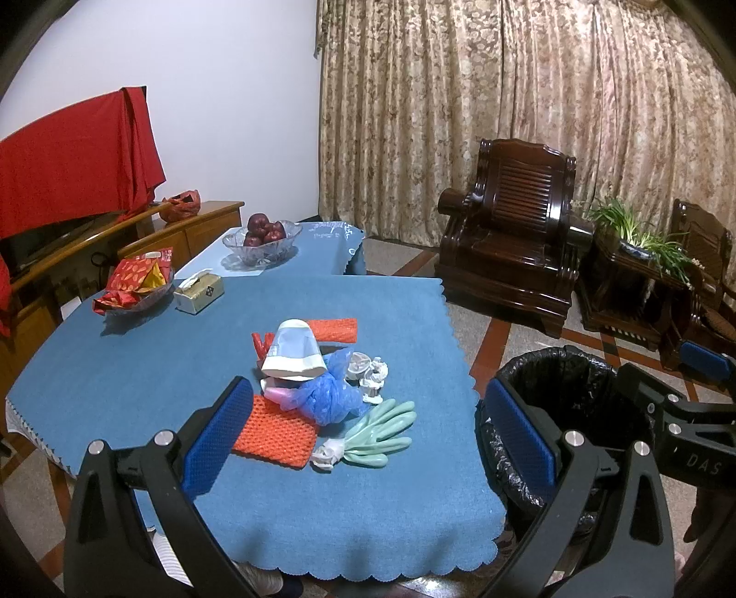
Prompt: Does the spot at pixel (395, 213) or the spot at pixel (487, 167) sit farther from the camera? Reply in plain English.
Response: The spot at pixel (395, 213) is farther.

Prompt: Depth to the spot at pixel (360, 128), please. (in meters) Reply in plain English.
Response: That's 2.20 metres.

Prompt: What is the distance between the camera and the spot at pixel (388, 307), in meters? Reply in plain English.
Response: Roughly 0.63 metres from the viewpoint.

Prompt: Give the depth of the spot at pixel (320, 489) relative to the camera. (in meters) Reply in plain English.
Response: The camera is 0.28 metres from the spot at pixel (320, 489).

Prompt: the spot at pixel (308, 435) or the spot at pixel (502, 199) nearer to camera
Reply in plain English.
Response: The spot at pixel (308, 435) is closer.

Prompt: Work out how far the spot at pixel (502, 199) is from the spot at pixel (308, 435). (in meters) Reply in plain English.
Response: Looks like 1.90 metres.

